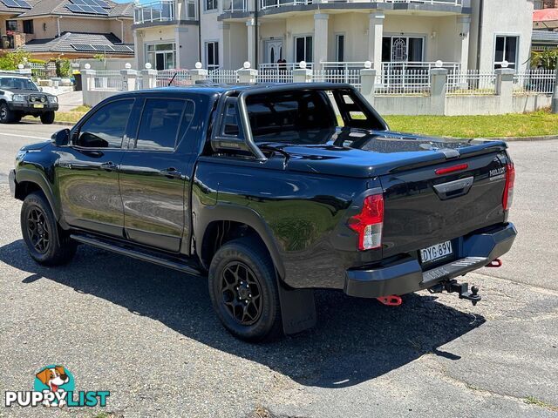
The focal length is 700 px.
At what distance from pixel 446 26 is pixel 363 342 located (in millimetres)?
30950

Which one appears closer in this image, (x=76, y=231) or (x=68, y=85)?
(x=76, y=231)

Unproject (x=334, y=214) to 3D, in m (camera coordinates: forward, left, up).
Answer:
(4.32, -0.34, -0.03)

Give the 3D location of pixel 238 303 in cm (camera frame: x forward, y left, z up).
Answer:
(505, 29, -68)

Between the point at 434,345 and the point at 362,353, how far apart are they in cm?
55

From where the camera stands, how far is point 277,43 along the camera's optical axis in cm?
3631

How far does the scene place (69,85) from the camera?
4306 cm

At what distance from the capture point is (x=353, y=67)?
3105 cm

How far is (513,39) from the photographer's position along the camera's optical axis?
34.2 meters

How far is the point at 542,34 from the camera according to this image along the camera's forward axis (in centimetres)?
4241

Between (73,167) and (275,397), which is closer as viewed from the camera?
(275,397)

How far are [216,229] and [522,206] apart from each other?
19.7 ft

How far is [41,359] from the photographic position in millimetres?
4727

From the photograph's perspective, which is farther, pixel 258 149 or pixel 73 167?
pixel 73 167

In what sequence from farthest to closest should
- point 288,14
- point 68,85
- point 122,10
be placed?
point 122,10 → point 68,85 → point 288,14

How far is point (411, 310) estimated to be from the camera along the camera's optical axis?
568 centimetres

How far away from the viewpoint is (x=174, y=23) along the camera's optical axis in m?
40.1

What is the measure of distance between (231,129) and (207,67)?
1397 inches

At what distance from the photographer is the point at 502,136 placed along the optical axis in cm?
1959

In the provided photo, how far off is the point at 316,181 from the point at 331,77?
22905mm

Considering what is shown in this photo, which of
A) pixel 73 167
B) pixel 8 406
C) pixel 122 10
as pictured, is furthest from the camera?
pixel 122 10

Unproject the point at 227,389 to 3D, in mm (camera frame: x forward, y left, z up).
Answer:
(4281, 310, -1099)

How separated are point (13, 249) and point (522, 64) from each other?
31.8 m
